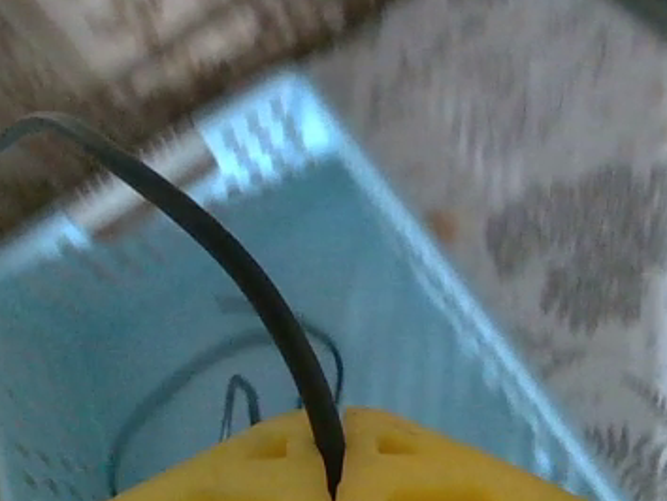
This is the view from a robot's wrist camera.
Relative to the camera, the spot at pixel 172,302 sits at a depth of 42.5 centimeters.
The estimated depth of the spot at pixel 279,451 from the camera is 8.4 centimeters.
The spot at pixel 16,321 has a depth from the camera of 38.6 centimeters.
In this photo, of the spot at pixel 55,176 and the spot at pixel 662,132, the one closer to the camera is the spot at pixel 662,132.
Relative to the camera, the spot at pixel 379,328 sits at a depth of 38.2 centimeters.
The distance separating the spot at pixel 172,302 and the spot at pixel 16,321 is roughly 8.4 centimeters.
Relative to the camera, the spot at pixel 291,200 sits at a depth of 42.5 centimeters.
